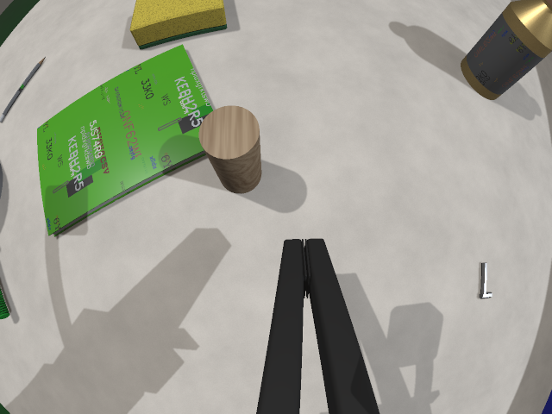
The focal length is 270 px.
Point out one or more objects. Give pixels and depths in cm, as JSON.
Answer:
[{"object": "pencil", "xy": [21, 90], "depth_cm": 22.9}, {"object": "sponge", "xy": [175, 20], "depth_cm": 21.8}, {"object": "cylinder", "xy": [233, 147], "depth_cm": 14.3}, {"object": "book", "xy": [120, 138], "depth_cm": 20.9}, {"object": "bottle", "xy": [510, 47], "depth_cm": 17.1}, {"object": "hex key", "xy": [484, 283], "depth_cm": 19.6}]

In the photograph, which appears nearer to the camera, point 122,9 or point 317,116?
point 317,116

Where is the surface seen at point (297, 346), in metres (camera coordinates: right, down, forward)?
(0.007, 0.047, 0.082)

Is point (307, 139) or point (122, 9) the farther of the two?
point (122, 9)

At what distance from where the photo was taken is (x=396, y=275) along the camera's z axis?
0.202 metres

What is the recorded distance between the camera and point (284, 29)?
0.252 meters

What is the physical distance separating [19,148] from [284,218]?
0.323 meters

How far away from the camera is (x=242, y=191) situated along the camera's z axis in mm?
207

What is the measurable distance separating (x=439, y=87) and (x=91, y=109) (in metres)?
0.371

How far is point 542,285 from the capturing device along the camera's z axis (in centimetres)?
20.1

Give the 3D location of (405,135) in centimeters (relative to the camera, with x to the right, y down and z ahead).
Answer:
(12.2, -6.7, 22.9)

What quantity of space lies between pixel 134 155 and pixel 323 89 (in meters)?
0.180

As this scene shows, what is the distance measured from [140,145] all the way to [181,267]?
0.109 meters

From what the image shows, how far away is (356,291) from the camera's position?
0.199 m

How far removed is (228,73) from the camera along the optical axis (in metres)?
0.237

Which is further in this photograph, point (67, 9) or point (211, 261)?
point (67, 9)

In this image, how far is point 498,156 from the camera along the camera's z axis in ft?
0.759

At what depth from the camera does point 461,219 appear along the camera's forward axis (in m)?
0.214
